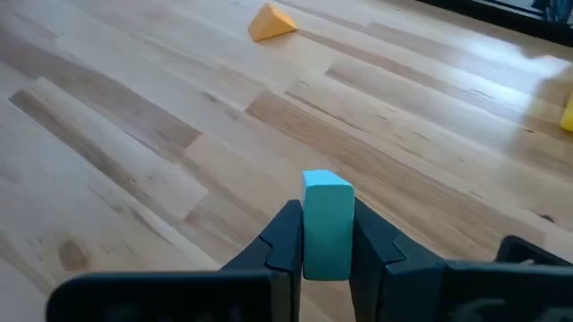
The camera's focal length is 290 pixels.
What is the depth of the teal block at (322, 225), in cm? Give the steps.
Physical span ≈ 1.4 cm
Edge pixels: (303, 225), (353, 225)
Span in the image = 353 − 303 = 50 px
Distance from the camera = focal length × physical span / span in the image = 290 × 1.4 / 50 = 8.1 cm
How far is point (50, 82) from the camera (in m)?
0.346
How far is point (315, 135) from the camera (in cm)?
29.3
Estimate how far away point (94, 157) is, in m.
0.290
